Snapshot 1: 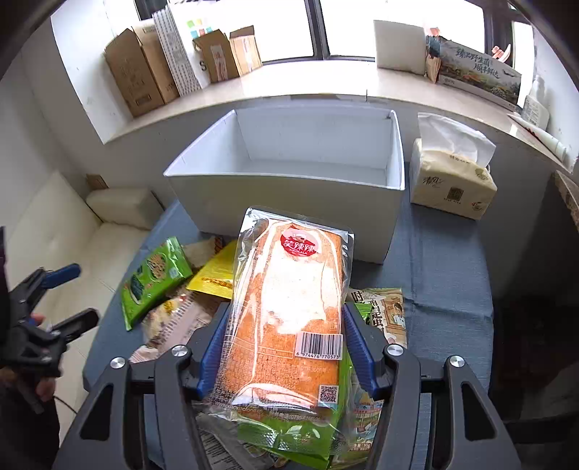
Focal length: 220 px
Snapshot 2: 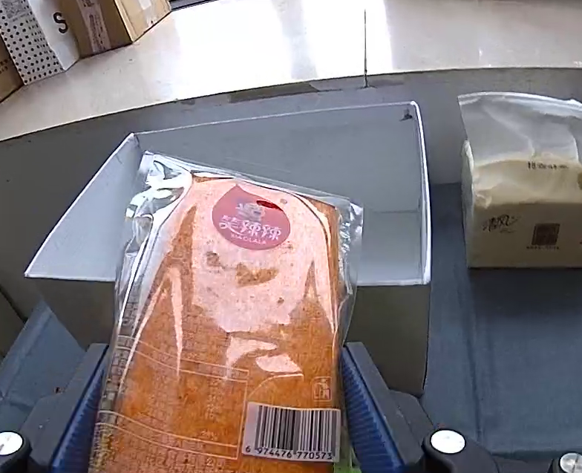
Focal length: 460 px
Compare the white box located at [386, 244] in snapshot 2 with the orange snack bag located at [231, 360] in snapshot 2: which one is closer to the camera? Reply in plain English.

Closer: the orange snack bag

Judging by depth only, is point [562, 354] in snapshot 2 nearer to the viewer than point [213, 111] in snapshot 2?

Yes.

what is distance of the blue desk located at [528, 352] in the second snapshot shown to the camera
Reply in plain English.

About 30.7 centimetres from the camera.

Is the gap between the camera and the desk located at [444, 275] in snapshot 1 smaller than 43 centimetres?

Yes.

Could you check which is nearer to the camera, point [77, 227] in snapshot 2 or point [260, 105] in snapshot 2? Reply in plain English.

Pretty sure it's point [77, 227] in snapshot 2.

